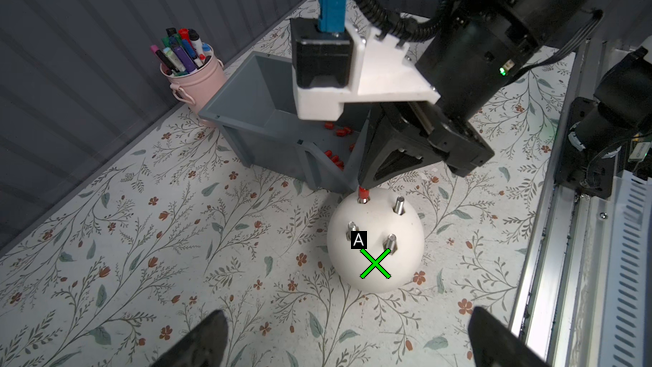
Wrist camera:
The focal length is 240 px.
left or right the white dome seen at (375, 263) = Right.
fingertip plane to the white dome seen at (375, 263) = 4.9 in.
